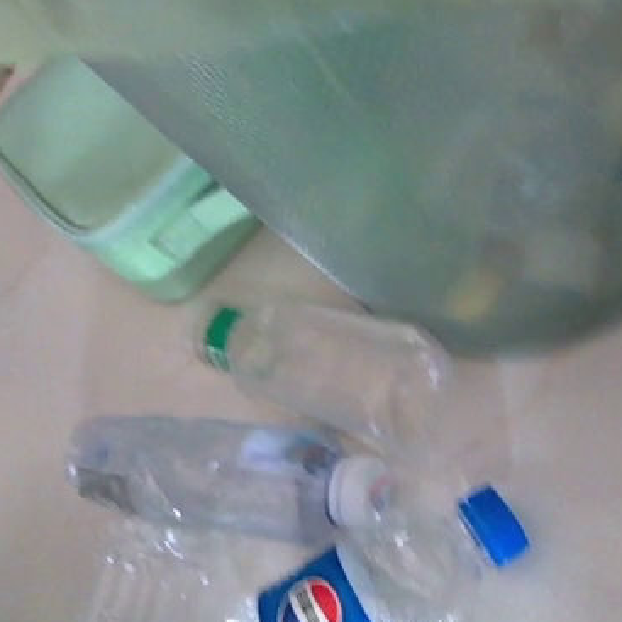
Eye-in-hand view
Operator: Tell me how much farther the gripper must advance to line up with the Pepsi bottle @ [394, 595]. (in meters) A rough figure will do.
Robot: 0.11 meters.
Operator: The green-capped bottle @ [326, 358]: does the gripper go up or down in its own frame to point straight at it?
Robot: Down.
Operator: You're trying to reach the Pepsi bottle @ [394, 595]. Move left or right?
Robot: Right.
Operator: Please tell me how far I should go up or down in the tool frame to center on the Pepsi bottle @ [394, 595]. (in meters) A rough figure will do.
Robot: Down by 0.17 meters.
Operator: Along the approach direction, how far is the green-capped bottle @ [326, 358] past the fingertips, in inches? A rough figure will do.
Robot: 8 inches.
